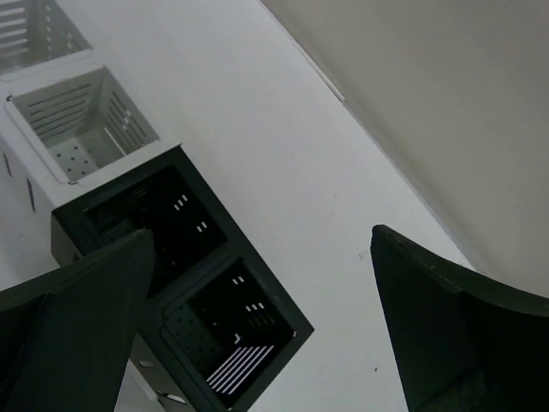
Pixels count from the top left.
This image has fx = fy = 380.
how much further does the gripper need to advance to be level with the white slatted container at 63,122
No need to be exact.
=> 18 cm.
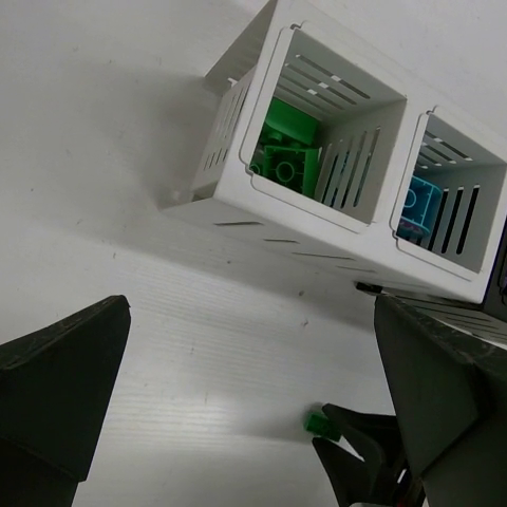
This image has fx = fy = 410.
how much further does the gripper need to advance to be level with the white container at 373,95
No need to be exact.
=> 14 cm.
